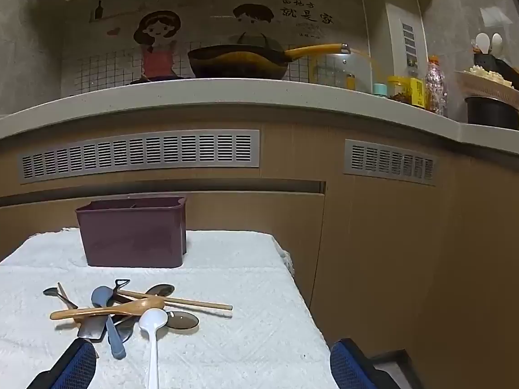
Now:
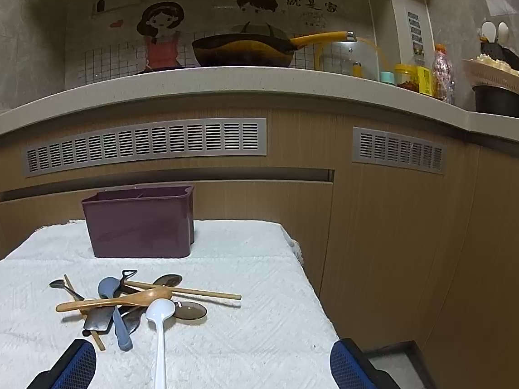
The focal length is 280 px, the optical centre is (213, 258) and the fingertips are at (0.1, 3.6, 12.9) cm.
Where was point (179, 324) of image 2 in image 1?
[171, 333]
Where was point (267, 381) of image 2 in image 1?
out of view
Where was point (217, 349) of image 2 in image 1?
[208, 358]
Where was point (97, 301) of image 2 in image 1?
[90, 310]
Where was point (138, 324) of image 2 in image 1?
[131, 333]
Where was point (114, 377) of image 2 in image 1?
[108, 385]
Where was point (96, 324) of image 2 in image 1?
[90, 332]
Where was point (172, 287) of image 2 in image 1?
[164, 297]
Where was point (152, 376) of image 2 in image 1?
[145, 383]
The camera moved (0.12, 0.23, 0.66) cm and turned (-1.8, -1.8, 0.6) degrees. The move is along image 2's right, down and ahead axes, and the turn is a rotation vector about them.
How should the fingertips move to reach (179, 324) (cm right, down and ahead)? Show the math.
Match in image 1: (171, 333)
Lens distortion: small
Corrected for the turn = (171, 333) rotated by (1.8, 1.8, -0.6) degrees = (181, 324)
Shift in x = 181 - 179 = 2 px, too small to triangulate
Depth by eye: about 31.0 cm
Right of the camera: about -3.9 cm
Down from the camera: about 7.4 cm
Offset = (right, down, depth) - fingertips = (-3.9, 7.4, 31.0) - (0.1, 3.6, 12.9) = (-4.0, 3.8, 18.1) cm
Between the fingers? no
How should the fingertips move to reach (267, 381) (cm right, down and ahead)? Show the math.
Match in image 1: out of view, so can't triangulate
Depth by eye: about 23.2 cm
Right of the camera: about 4.8 cm
Down from the camera: about 11.0 cm
Offset = (right, down, depth) - fingertips = (4.8, 11.0, 23.2) - (0.1, 3.6, 12.9) = (4.7, 7.4, 10.3) cm
Between the fingers? no
